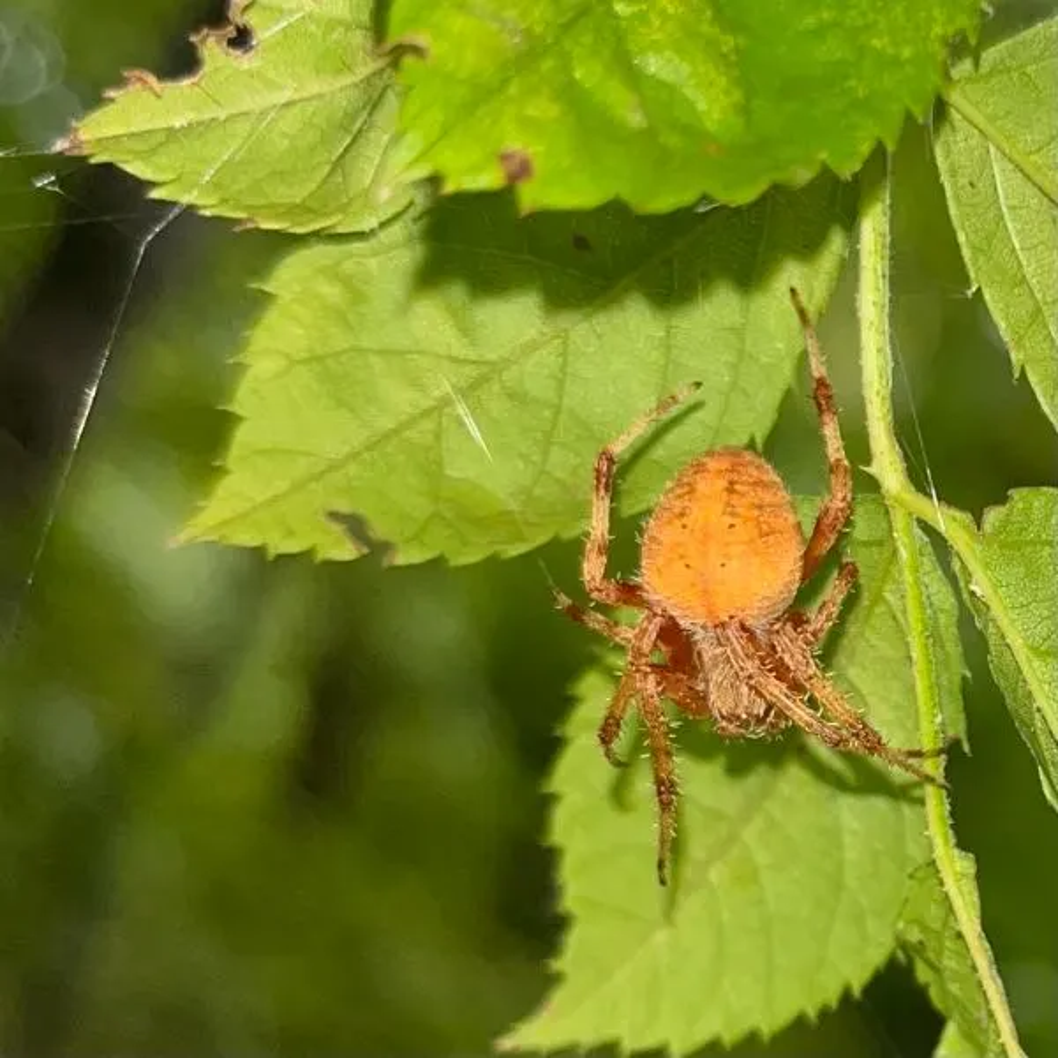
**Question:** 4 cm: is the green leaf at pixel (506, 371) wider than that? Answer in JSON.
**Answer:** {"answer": false}

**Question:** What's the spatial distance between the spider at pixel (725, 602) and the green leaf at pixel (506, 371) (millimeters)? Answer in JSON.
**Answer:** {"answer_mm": 24}

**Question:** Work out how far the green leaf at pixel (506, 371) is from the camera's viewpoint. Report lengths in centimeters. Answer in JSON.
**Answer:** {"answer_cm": 11.9}

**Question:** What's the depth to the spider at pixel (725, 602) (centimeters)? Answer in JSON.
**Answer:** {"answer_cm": 13.6}

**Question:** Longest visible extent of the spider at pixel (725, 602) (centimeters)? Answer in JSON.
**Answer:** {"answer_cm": 3.4}

